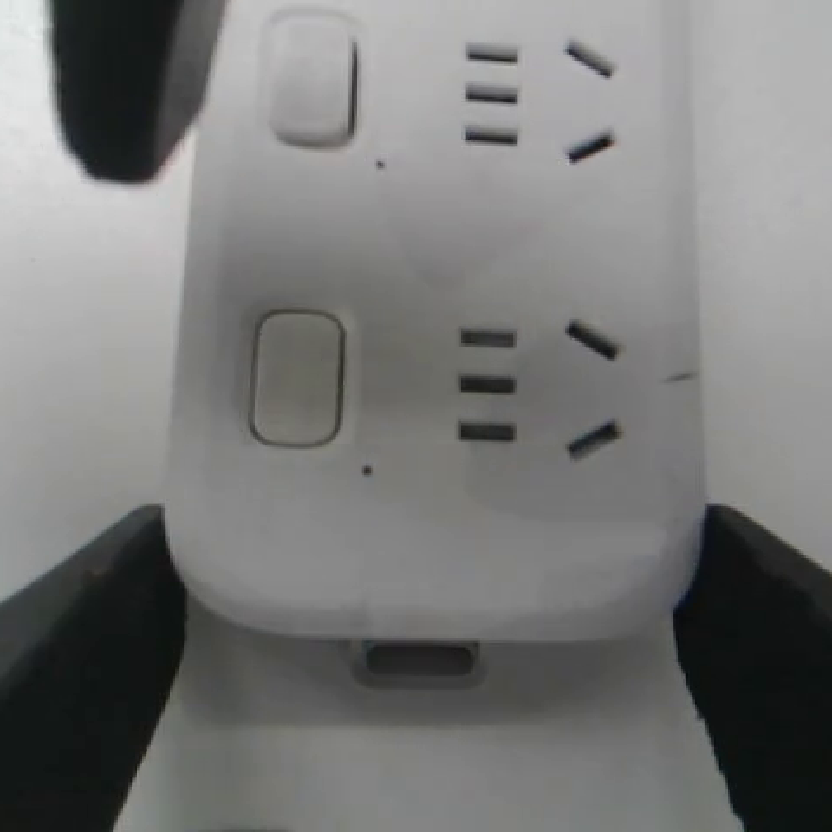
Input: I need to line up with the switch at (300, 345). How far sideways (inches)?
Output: 0.7 inches left
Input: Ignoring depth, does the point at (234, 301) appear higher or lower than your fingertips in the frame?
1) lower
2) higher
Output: 2
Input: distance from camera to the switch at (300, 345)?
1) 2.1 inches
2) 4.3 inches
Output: 2
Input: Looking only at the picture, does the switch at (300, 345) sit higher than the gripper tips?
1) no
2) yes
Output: 2
